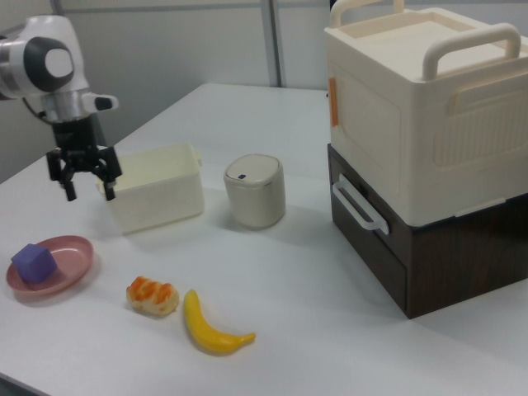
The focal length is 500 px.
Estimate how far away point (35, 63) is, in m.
0.796
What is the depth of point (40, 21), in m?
0.855
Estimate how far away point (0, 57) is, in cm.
79.4
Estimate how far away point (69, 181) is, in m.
1.015
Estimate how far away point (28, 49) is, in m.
0.793
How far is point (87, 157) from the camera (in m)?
0.963
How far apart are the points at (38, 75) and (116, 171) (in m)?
0.238
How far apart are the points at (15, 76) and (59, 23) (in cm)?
14.3
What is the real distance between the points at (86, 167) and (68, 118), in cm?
9.7
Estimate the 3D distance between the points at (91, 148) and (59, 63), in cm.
17.5
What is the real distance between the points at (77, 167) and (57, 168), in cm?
5.5
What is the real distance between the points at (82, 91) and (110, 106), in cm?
5.7
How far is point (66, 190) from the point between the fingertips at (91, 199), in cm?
5.4
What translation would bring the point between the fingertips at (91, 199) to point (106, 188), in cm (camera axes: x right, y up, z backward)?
4.0, 2.1, 3.3
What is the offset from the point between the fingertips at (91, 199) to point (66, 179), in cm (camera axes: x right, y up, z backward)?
-4.7, 4.0, 1.2
